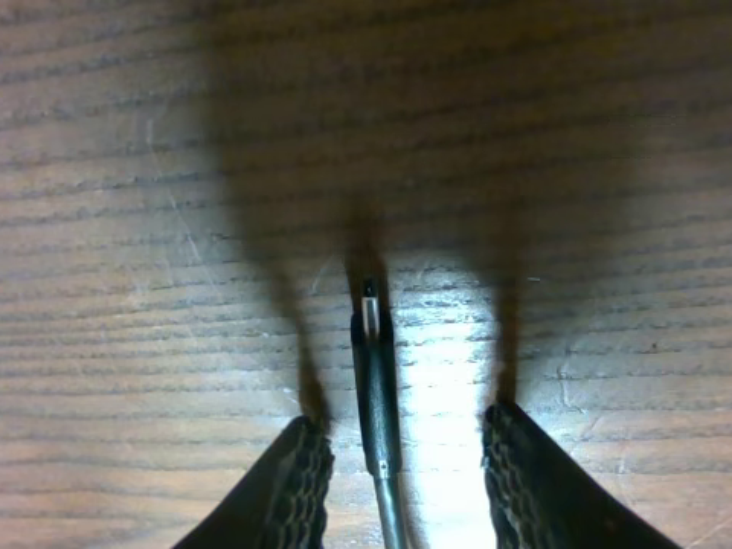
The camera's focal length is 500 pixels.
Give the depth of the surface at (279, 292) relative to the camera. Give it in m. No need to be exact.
0.08m
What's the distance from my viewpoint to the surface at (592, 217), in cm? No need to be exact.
7cm
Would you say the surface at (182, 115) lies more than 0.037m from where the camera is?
yes
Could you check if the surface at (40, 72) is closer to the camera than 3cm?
no
